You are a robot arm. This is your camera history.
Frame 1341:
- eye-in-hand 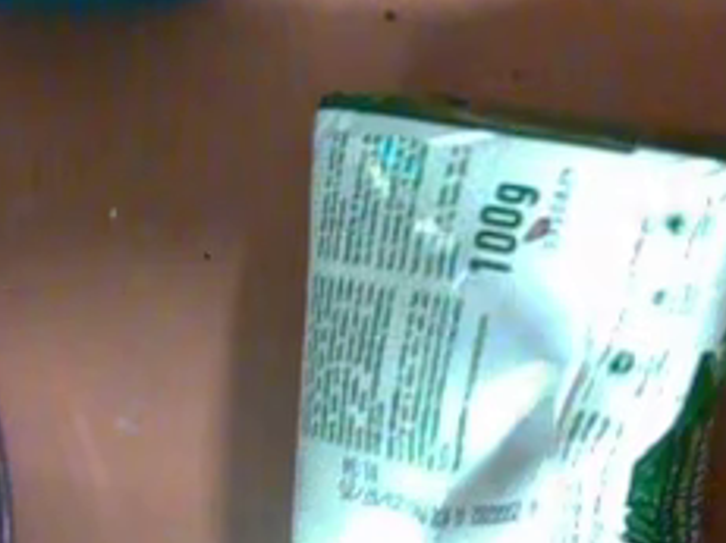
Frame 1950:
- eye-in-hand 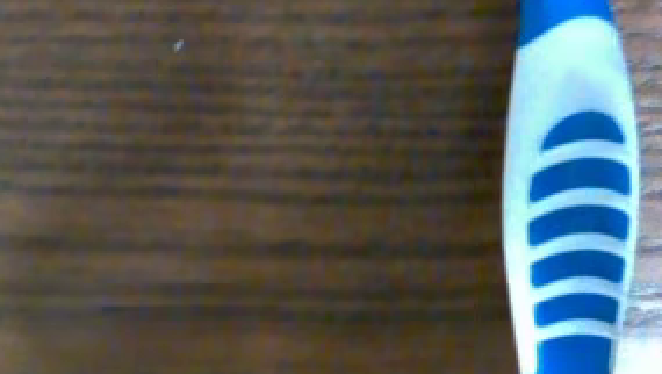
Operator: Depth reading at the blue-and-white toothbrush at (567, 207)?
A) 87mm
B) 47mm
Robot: A
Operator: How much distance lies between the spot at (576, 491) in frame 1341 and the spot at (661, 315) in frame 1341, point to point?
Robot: 23mm.
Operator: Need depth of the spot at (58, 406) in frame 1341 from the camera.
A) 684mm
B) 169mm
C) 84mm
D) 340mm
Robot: B
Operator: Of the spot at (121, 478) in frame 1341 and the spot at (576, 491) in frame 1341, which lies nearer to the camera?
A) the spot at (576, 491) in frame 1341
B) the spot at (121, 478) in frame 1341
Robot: A
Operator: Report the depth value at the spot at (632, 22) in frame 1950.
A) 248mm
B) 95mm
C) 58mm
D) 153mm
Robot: B
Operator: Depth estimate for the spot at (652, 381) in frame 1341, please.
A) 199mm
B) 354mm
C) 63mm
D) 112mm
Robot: D
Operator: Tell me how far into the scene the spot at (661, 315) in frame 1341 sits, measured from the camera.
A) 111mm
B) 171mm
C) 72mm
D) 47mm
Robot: A
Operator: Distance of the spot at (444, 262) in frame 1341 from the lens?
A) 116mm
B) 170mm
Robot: A
